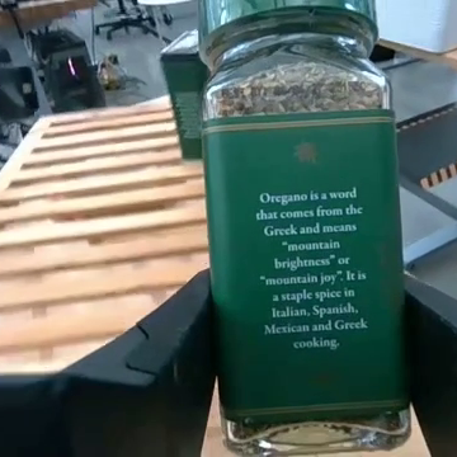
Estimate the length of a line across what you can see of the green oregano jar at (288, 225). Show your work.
Actual size ≈ 4.1 cm
Edge pixels: (209, 230), (400, 219)
Apparent size = √((400 − 209)² + (230 − 219)²) = 191 px
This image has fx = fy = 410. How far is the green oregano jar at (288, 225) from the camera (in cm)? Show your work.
Distance from the camera = focal length × actual size ÷ apparent size = 410 × 4.1 ÷ 191 = 8.8 cm
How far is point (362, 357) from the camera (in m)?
0.085
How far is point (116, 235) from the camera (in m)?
0.256
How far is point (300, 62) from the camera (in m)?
0.088
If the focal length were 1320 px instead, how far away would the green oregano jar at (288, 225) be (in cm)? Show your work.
Distance from the camera = focal length × actual size ÷ apparent size = 1320 × 4.1 ÷ 191 = 28.3 cm
